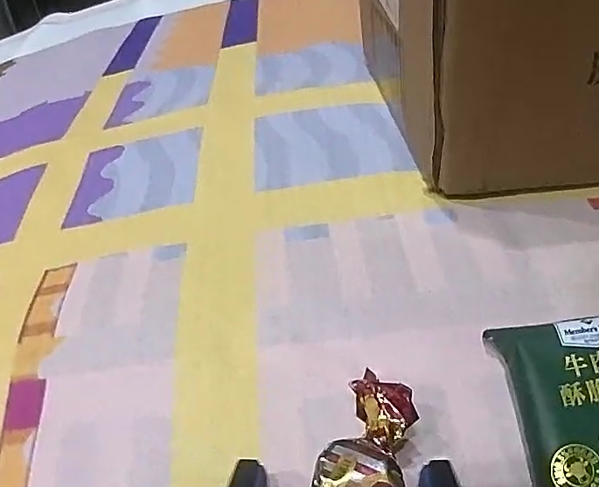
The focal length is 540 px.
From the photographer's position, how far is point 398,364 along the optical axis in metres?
0.148

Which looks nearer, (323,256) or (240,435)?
(240,435)

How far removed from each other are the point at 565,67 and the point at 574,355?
96 mm

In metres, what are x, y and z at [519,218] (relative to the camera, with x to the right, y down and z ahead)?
(0.081, -0.011, 0.188)

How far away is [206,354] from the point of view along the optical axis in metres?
0.160

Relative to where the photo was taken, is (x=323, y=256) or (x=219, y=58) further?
(x=219, y=58)

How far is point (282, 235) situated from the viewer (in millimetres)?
196

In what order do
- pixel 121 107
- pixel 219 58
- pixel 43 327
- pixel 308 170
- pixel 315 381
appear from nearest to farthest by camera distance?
pixel 315 381 < pixel 43 327 < pixel 308 170 < pixel 121 107 < pixel 219 58

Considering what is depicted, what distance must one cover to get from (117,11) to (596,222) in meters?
0.513

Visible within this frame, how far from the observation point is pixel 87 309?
0.182 meters

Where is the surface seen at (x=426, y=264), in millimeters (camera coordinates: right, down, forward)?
(42, 7, 176)

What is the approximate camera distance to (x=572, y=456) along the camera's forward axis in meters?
0.108

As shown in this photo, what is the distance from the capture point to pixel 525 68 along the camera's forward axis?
0.159 metres

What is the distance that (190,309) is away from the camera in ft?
0.575

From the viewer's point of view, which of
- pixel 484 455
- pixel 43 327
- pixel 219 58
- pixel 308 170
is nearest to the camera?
pixel 484 455

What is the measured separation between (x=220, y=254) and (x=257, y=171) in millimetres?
51

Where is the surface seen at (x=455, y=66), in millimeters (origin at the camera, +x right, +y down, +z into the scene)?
(48, -58, 160)

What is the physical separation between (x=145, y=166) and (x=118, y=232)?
0.047 meters

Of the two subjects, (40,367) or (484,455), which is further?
(40,367)

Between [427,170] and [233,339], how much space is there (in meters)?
0.098

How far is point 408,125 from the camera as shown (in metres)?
0.215

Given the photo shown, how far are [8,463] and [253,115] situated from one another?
0.642 feet

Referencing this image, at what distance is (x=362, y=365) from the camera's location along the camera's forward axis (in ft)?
0.489
